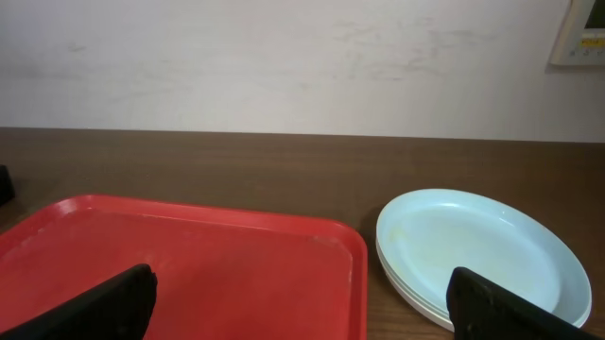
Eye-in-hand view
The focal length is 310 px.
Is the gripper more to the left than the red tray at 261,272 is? No.
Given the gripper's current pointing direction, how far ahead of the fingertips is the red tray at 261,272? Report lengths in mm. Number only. 169
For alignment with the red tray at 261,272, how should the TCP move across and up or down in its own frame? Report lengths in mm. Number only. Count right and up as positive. -40, -156
